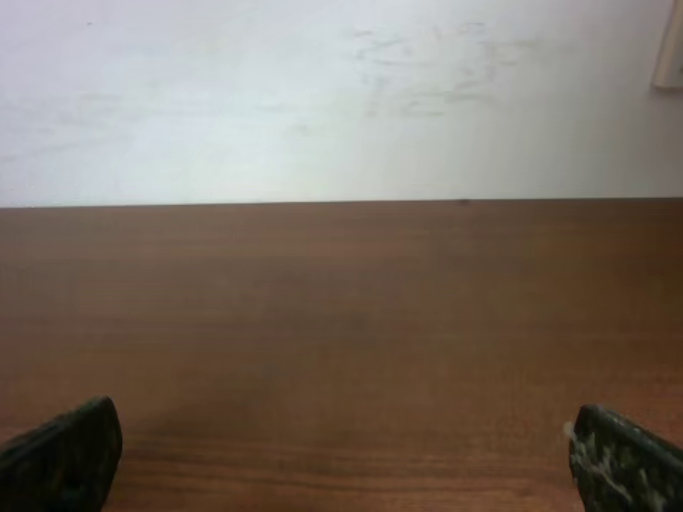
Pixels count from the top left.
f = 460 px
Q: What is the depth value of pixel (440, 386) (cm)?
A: 33.1 centimeters, roughly.
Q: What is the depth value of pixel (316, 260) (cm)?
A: 49.5 centimeters, roughly.
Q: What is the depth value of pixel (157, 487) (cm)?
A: 27.3 centimeters, roughly.
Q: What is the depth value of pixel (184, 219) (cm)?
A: 60.1 centimeters, roughly.
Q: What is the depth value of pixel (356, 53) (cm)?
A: 54.0 centimeters, roughly.
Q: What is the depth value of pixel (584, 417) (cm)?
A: 9.0 centimeters, roughly.
